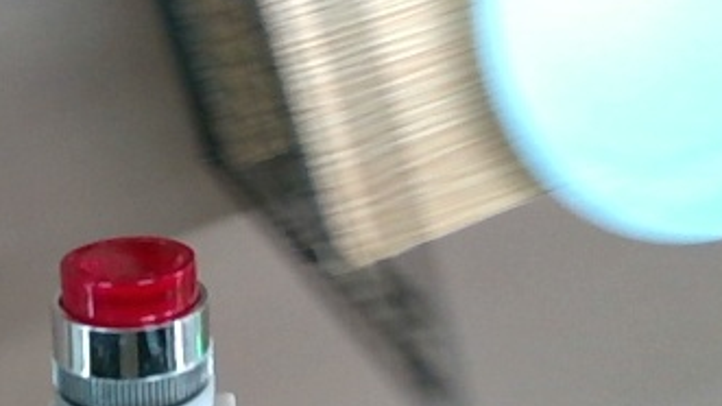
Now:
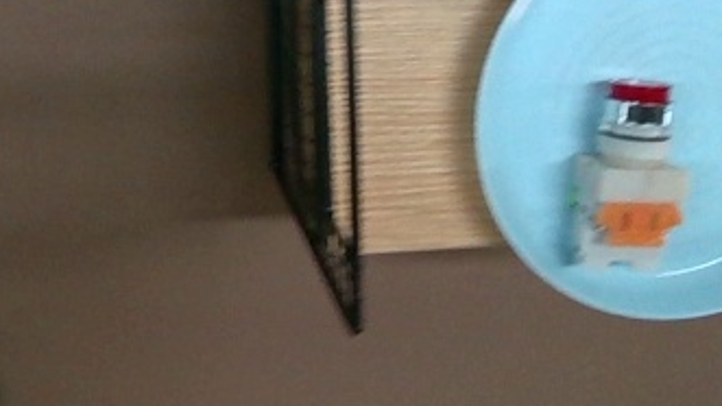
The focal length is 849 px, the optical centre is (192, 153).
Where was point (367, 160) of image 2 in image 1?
[362, 137]
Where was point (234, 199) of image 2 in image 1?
[171, 211]
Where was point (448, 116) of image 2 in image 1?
[442, 52]
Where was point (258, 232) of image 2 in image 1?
[210, 240]
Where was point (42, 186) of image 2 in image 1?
out of view
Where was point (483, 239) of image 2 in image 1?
[518, 195]
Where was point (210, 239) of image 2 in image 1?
hidden
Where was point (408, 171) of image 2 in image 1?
[411, 138]
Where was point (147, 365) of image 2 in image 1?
out of view
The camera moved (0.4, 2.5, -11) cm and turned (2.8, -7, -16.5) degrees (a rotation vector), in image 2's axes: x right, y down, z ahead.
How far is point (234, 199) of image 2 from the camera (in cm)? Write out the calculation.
Same point in image 1: (171, 211)
Lens distortion: small
Corrected for the turn = (171, 211) rotated by (-2.8, 7, 16.5) degrees = (252, 259)
Shift in y = 259 - 199 = 60 px
Pixels from centre = 259 - 153 = 106 px
Depth = (focal length * move down - pixels from centre * move ahead) / shift = (849 * 2.5 - 106 * (-11)) / 60 = (2122.5 - (-1166)) / 60 = 3288.5 / 60 = 54.8 cm
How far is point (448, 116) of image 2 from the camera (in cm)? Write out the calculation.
Same point in image 1: (442, 52)
Lens distortion: small
Corrected for the turn = (442, 52) rotated by (-2.8, 7, 16.5) degrees = (571, 183)
Shift in x = 571 - 448 = 123 px
Pixels from centre = 571 - 192 = 379 px
Depth = (focal length * move right - pixels from centre * move ahead) / shift = (849 * 0.4 - 379 * (-11)) / 123 = (339.6 - (-4169)) / 123 = 4508.6 / 123 = 36.7 cm
